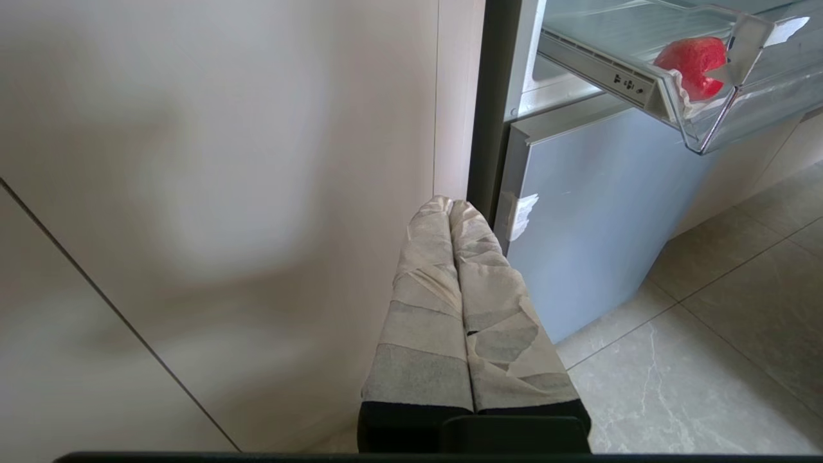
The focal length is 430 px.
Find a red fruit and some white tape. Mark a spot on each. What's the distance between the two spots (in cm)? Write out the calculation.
Red fruit: pixel (690, 55), depth ≈ 47.2 cm
White tape: pixel (521, 203), depth ≈ 65.3 cm
Gap across the image ≈ 20.6 cm
Depth gap = 65.3 - 47.2 = 18.1 cm
Total distance = √(gap across the image² + depth gap²) = √(20.6² + 18.1²) = 27.4 cm
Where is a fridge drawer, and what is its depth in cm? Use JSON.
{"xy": [773, 85], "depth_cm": 43.7}
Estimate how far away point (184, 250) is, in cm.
52.6
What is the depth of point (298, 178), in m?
0.535
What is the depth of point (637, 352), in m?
1.189
